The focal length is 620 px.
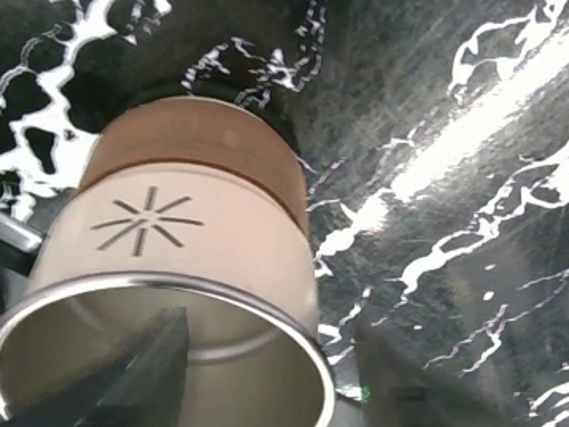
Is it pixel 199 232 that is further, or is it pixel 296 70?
pixel 296 70

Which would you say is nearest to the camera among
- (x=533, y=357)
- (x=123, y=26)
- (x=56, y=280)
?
(x=56, y=280)

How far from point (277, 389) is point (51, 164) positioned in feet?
0.33

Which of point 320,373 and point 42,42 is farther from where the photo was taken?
point 42,42

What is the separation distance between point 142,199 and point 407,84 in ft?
0.29

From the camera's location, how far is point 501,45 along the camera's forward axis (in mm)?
173

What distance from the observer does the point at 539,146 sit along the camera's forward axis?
0.19 m

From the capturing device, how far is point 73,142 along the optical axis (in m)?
0.19

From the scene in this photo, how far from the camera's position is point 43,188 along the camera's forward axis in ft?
0.66

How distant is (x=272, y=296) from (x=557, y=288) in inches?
5.93

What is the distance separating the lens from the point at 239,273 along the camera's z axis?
0.400ft

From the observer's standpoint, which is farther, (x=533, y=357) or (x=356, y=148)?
(x=533, y=357)

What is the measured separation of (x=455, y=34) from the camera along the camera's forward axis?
0.17 m

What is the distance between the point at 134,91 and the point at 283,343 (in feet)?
0.28

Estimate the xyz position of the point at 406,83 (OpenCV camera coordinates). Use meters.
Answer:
(0.035, -0.037, 0.180)

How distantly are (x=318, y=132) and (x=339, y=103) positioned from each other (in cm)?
1.1

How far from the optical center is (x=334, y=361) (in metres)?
0.26

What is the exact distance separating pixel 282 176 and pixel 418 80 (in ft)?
0.16

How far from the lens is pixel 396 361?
0.11 metres

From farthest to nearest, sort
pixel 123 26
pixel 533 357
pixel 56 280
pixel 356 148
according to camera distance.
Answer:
pixel 533 357
pixel 356 148
pixel 123 26
pixel 56 280

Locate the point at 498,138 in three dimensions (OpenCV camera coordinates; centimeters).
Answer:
(6.5, -2.3, 19.2)

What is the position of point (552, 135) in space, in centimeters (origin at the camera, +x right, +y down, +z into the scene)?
(8.2, -2.4, 19.1)

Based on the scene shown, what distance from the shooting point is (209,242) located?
0.413 feet
